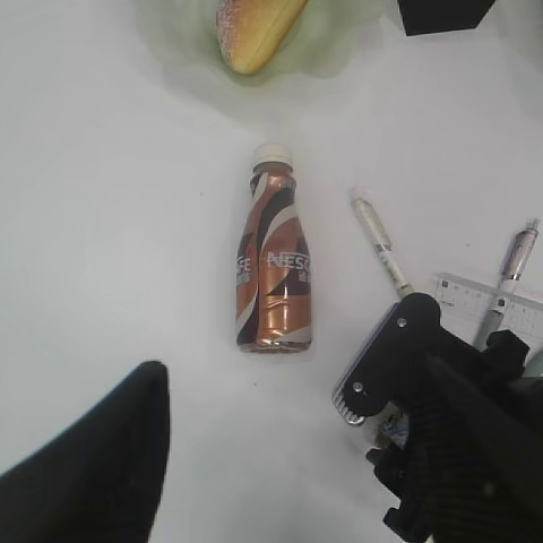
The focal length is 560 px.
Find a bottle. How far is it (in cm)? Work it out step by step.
Position in the image: (274, 259)
Endpoints: (274, 144), (274, 352)
Size in the image = 352 - 144 = 208 px
Actual size ≈ 16.5 cm
Distance from the camera = focal length × actual size / size in the image = 560 × 16.5 / 208 = 44.4 cm
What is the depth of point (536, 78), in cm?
52.9
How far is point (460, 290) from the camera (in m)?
0.474
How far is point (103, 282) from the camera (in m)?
0.442
